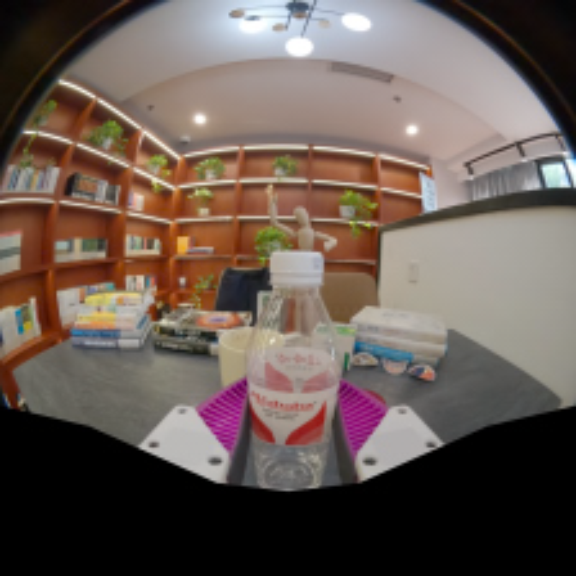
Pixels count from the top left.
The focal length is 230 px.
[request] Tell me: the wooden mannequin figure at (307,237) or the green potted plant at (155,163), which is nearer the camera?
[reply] the wooden mannequin figure
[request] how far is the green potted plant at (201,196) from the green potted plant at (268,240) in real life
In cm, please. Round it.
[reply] roughly 96 cm
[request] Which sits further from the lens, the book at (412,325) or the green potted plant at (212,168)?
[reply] the green potted plant
